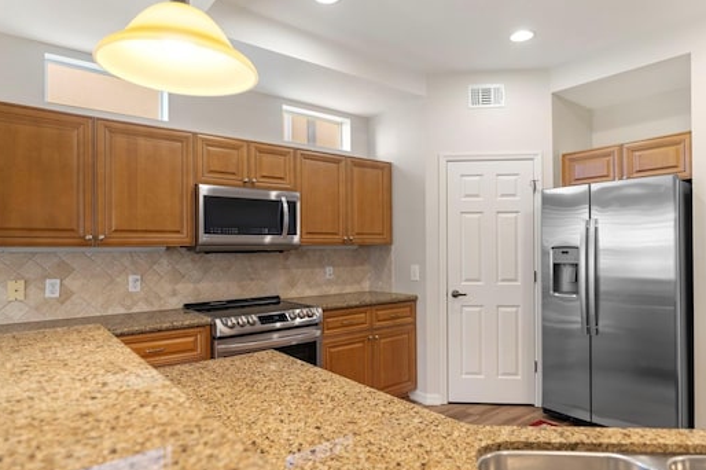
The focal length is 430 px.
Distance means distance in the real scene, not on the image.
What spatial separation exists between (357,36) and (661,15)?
2.06 meters

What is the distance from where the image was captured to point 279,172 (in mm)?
3456

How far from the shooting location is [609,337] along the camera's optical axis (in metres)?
2.96

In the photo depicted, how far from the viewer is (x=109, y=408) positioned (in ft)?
2.59

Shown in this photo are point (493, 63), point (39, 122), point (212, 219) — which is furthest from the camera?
point (493, 63)

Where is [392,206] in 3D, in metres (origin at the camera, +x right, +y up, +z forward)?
(0.38, 0.27, 4.14)

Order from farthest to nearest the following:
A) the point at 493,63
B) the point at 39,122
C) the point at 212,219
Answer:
the point at 493,63
the point at 212,219
the point at 39,122

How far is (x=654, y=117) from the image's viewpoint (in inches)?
142

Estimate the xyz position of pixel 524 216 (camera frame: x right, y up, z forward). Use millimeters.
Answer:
(1479, 159, 3639)

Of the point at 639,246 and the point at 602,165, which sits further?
the point at 602,165

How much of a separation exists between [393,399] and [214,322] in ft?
5.97

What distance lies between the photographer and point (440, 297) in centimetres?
377

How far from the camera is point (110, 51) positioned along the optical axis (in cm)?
145

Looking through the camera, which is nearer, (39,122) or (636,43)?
(39,122)

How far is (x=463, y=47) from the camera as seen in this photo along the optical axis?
331 cm

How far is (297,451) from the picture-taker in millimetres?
909

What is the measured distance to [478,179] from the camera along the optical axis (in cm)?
376

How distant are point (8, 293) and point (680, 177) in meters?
4.42

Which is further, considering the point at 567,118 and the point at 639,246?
the point at 567,118

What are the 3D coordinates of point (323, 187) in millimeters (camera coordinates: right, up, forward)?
(-250, 407, 3702)

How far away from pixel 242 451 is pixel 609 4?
3290 mm

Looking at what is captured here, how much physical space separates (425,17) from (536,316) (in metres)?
2.49

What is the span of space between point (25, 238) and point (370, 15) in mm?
2487
